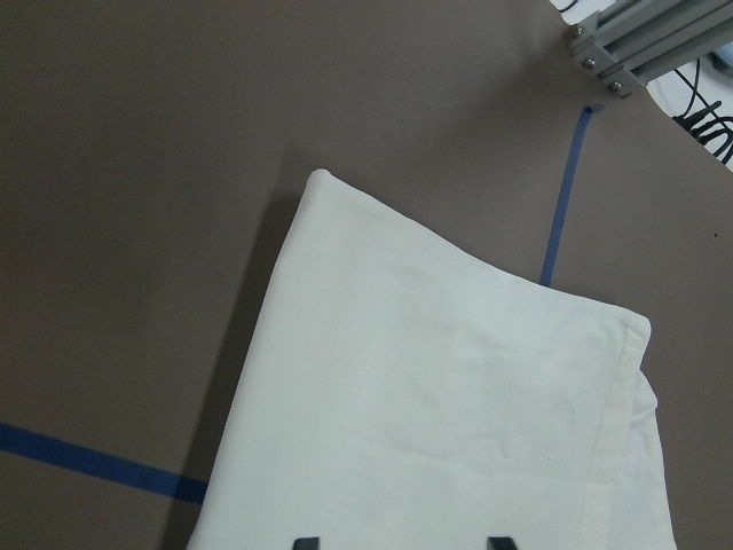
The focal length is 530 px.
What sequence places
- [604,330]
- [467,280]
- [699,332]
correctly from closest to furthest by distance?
1. [467,280]
2. [604,330]
3. [699,332]

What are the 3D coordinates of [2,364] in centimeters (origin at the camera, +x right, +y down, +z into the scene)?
(-15.2, 3.6, 22.1)

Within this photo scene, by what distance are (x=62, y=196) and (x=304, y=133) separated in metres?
0.13

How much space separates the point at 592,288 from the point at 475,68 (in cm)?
18.4

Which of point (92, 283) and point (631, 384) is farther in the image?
point (631, 384)

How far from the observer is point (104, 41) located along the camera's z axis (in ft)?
0.85

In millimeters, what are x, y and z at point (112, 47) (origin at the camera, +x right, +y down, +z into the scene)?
(-125, -113, 261)

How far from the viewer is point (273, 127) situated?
0.972 feet

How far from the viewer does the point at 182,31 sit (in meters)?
0.28

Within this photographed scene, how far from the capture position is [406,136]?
13.34 inches

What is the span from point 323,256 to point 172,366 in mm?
97

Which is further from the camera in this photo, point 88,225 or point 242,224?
point 242,224

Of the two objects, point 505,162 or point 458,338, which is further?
point 505,162

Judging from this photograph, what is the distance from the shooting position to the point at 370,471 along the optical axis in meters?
0.29

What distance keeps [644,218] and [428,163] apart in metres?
0.22

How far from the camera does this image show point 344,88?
1.056 ft

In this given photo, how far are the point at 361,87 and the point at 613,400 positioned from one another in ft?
0.95

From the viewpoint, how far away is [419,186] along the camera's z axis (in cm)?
33.9

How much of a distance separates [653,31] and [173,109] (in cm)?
33.5

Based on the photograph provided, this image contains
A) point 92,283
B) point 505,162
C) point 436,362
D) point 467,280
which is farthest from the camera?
point 505,162

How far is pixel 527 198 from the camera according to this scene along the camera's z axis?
38.2 centimetres

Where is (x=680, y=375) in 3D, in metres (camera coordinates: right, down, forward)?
(0.259, 0.080, 0.439)

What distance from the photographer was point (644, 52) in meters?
0.40
